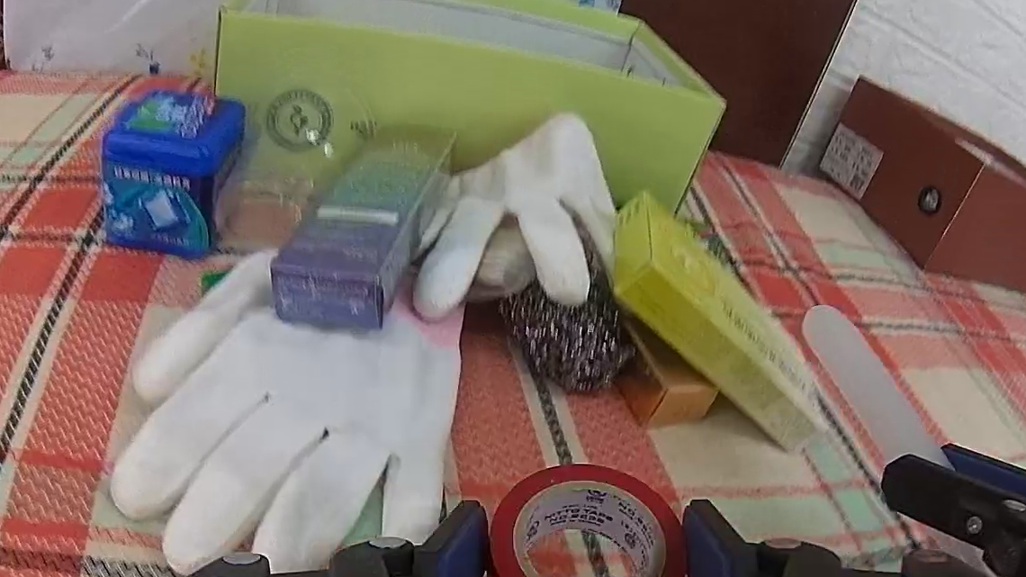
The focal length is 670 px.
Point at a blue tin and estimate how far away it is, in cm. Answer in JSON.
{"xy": [168, 175], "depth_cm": 22.3}
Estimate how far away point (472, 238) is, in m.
0.262
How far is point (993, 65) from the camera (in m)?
0.614
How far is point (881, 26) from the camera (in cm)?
55.3
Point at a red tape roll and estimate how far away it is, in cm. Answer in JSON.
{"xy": [584, 558], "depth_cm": 21.2}
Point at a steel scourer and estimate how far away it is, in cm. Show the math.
Location: (564, 333)
Opposite edges: (526, 361), (618, 304)
Span in pixels = √((618 − 526)² + (361 − 304)²) = 108 px
True span ≈ 4.3 cm
Distance from the camera = focal length × true span / span in pixels = 670 × 4.3 / 108 = 26.7 cm
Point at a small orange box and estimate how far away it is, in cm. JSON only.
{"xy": [672, 396], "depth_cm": 26.3}
